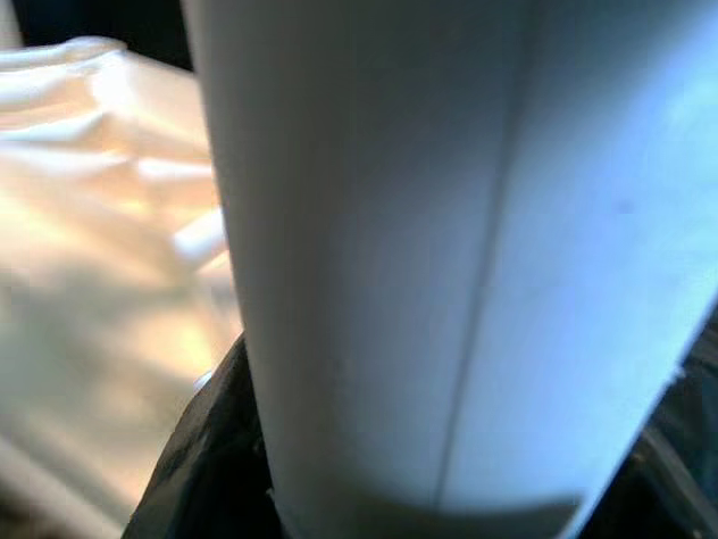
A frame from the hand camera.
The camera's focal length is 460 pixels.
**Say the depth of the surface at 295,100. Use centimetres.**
Approx. 4.2 centimetres.

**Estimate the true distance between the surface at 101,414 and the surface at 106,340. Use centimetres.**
Approx. 4.2 centimetres.

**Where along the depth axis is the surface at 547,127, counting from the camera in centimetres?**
Approx. 4.0 centimetres.

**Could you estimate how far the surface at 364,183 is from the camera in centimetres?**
Approx. 4.4 centimetres.

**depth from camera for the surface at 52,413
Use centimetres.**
Approx. 17.6 centimetres.

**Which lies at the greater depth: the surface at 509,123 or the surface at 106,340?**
The surface at 106,340.

